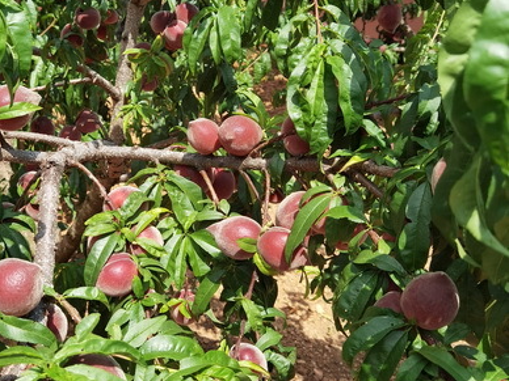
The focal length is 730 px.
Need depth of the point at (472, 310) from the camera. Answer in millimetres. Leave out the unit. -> 736
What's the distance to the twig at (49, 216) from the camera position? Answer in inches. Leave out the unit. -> 32.6
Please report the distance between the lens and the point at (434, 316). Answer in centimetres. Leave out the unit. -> 66.1
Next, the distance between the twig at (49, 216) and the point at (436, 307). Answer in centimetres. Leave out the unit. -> 42.2
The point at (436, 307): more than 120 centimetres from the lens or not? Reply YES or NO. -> NO
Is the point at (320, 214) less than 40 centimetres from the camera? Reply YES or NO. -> NO
